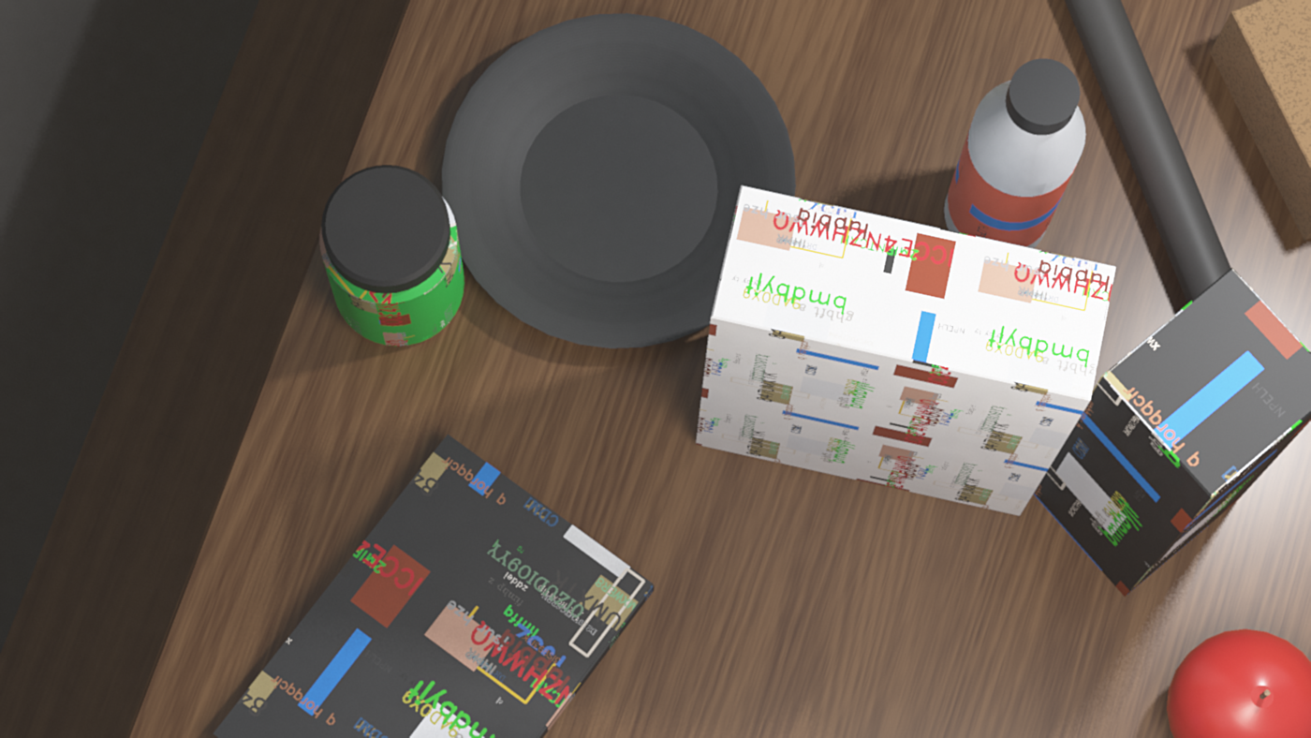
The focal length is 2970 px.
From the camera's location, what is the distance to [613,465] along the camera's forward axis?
4.503ft

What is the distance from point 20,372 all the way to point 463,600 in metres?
0.562

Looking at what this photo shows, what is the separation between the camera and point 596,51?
4.637 feet

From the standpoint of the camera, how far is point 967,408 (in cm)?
121.8

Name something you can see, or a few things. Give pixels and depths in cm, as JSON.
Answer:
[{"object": "bottle", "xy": [1018, 156], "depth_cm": 128.1}]

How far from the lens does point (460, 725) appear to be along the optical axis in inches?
52.16

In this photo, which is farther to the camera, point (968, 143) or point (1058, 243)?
point (1058, 243)

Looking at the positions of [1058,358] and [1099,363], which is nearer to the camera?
[1058,358]

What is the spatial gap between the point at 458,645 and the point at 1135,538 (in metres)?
0.305

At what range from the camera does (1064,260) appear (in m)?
1.183

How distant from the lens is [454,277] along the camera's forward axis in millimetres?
1342

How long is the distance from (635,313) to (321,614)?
0.660 feet

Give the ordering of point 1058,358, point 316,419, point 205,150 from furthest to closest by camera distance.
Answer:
point 205,150
point 316,419
point 1058,358

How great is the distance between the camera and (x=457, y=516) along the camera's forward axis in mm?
1350

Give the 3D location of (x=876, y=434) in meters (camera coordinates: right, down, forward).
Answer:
(0.096, 0.028, 1.287)

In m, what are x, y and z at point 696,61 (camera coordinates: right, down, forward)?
(0.019, -0.146, 1.411)

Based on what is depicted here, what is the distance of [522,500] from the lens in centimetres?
135.3

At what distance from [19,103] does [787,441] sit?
0.540m
